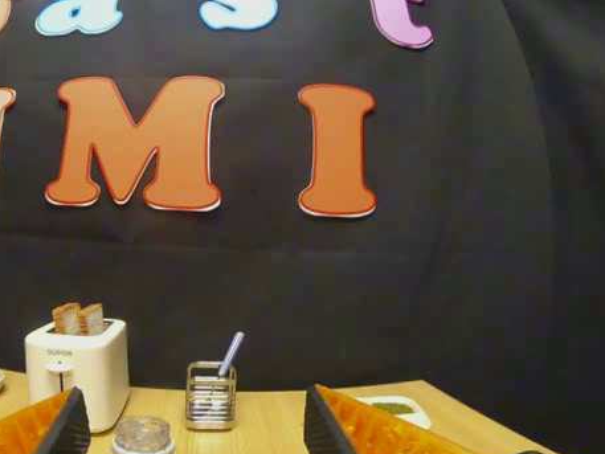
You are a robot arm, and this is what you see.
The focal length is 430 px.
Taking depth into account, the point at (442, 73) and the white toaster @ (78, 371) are 98.2 centimetres apart.
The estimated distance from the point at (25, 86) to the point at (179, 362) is 75.6 centimetres.
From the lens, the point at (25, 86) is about 77.2 centimetres away.
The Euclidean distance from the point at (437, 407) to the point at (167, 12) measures 106.6 centimetres.
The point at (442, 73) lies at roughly 92.3 centimetres from the camera.
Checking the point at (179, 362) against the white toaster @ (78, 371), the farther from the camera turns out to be the point at (179, 362).
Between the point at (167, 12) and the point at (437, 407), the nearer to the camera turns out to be the point at (437, 407).
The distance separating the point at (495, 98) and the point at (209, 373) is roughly 90.4 centimetres.
